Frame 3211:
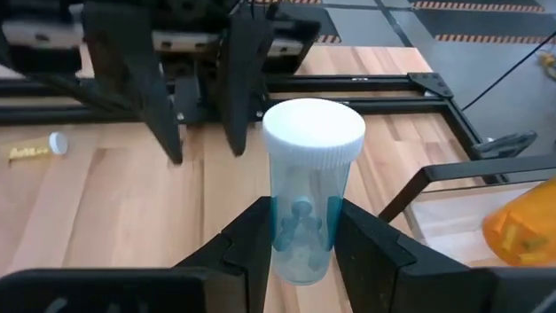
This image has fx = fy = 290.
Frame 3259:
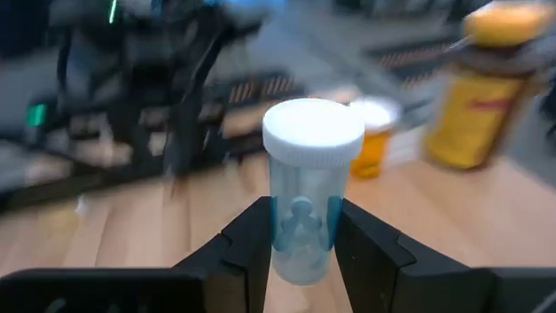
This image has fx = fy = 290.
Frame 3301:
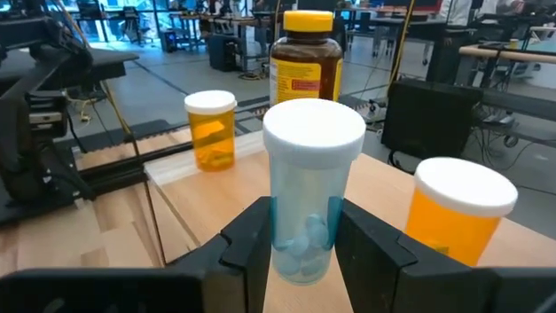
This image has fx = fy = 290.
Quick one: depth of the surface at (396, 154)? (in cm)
~236.1 centimetres

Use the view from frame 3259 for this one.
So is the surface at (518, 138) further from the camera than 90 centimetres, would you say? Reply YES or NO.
YES

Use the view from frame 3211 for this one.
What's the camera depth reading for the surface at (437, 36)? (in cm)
~233.0 centimetres

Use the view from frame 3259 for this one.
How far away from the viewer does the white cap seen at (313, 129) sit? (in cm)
~7.9 centimetres

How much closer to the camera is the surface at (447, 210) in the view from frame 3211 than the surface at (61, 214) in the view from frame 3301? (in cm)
24.5 centimetres

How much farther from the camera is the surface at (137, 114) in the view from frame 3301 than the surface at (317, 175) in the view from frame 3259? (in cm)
313.6 centimetres

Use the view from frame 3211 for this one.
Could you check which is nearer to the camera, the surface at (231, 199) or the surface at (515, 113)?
the surface at (231, 199)

